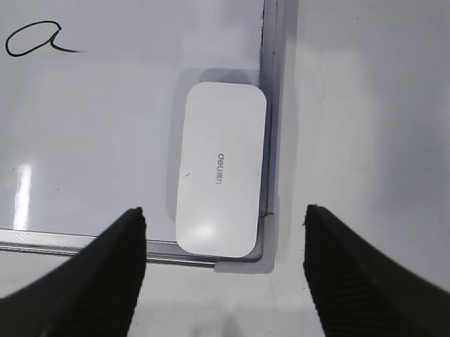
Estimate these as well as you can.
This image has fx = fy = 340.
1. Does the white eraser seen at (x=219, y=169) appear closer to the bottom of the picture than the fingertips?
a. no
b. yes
a
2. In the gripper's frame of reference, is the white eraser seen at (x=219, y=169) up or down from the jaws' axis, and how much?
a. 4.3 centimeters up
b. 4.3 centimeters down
b
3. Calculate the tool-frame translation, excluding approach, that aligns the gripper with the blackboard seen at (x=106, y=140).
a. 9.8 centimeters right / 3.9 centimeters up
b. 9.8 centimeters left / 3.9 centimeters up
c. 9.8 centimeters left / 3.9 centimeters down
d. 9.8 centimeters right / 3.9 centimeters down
c
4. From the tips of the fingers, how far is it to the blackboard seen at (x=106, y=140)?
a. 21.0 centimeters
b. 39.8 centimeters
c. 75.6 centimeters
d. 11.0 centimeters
a
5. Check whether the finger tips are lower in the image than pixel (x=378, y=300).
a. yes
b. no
b
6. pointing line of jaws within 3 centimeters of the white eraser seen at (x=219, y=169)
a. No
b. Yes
a
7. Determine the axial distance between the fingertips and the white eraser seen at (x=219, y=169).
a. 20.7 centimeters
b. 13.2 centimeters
b
